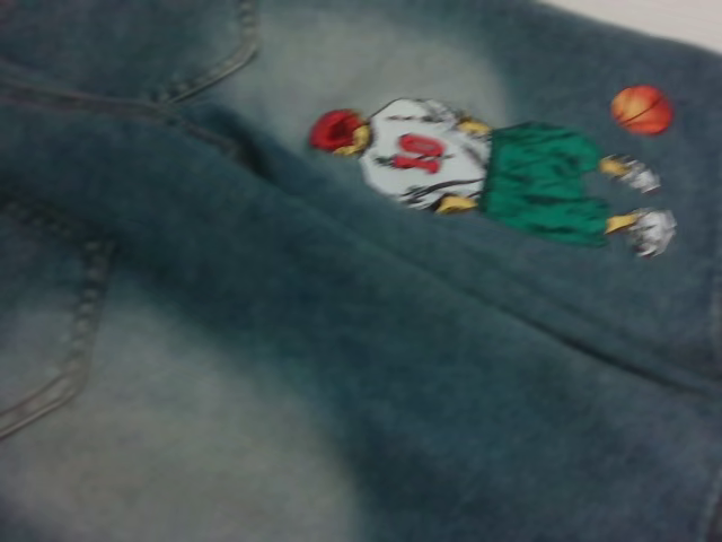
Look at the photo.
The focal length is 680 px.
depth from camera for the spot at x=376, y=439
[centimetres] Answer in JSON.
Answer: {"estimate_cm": 26}
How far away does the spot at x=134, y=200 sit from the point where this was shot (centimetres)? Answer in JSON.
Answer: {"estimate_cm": 28}
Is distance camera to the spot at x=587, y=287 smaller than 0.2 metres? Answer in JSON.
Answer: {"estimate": false}
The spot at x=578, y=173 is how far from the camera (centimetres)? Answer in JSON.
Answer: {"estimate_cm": 31}
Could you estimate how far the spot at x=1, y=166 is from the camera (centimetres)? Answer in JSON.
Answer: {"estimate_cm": 30}
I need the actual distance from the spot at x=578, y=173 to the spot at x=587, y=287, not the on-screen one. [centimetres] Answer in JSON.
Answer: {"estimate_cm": 6}
